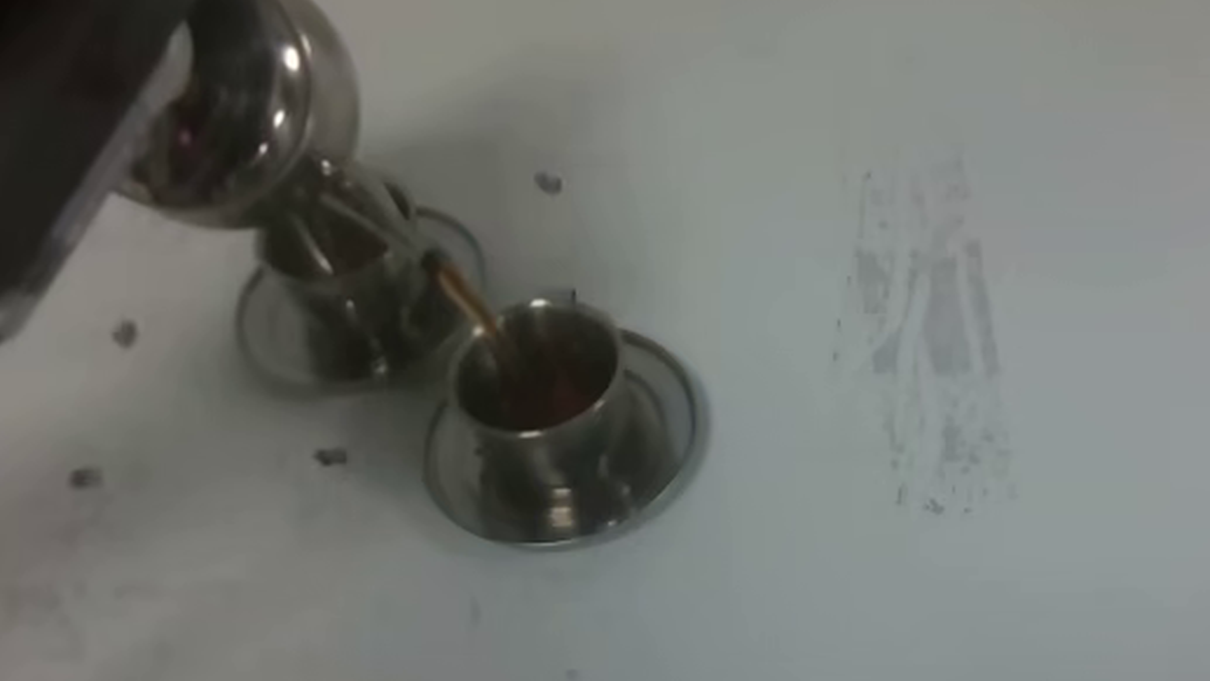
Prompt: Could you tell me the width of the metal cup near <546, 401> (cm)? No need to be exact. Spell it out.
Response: Six centimetres

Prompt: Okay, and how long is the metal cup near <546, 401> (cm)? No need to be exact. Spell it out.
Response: Eight centimetres

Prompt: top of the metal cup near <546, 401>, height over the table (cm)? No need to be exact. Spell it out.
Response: Five centimetres

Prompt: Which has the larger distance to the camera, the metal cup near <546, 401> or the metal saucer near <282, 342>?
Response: The metal saucer

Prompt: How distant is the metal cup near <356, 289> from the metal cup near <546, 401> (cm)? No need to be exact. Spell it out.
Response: Nine centimetres

